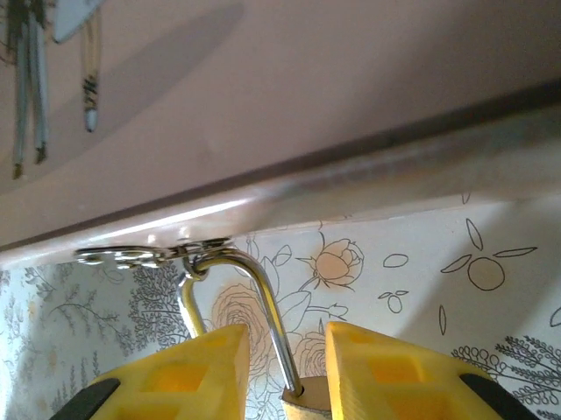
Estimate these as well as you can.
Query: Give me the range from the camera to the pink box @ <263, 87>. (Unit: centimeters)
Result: 3.4 centimetres.
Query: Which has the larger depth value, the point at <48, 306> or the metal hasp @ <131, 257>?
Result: The point at <48, 306>.
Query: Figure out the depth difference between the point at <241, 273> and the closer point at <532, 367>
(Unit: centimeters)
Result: 6.3 centimetres.
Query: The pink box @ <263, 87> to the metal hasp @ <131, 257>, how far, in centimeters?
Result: 4.8 centimetres.
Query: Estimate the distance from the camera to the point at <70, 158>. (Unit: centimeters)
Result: 6.2 centimetres.
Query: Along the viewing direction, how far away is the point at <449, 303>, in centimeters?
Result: 10.1 centimetres.
